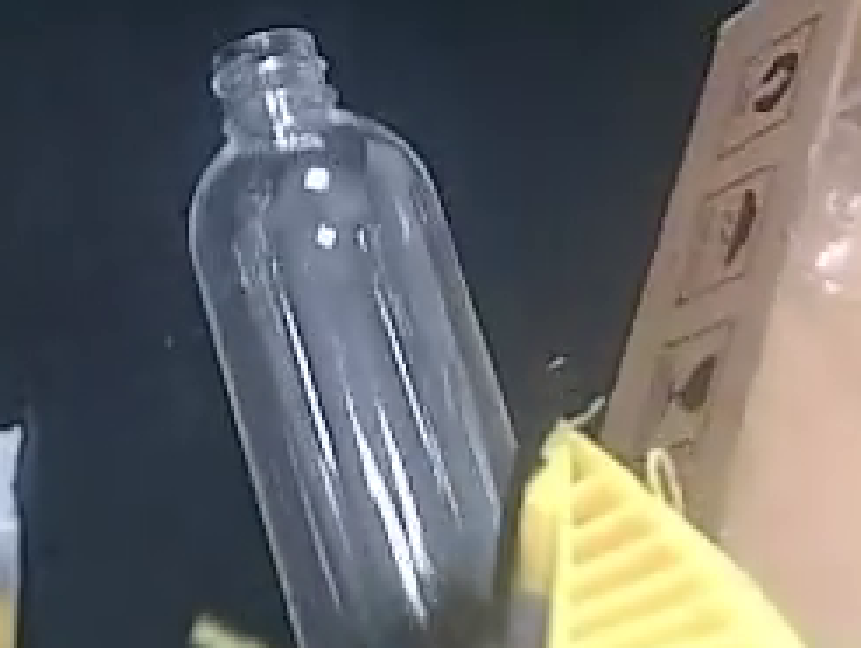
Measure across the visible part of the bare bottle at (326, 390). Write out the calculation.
Physical size ≈ 4.0 cm
Edge pixels: (235, 416), (485, 347)
Apparent size = √((485 - 235)² + (416 - 347)²) = 259 px
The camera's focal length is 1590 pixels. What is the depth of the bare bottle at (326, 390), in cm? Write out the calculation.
Depth = focal length × physical size / apparent size = 1590 × 4.0 / 259 = 24.6 cm
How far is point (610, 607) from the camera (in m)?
0.109
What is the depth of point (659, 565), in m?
0.112
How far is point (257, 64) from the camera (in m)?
0.251
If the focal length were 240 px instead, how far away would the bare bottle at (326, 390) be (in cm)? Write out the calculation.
Depth = focal length × physical size / apparent size = 240 × 4.0 / 259 = 3.7 cm
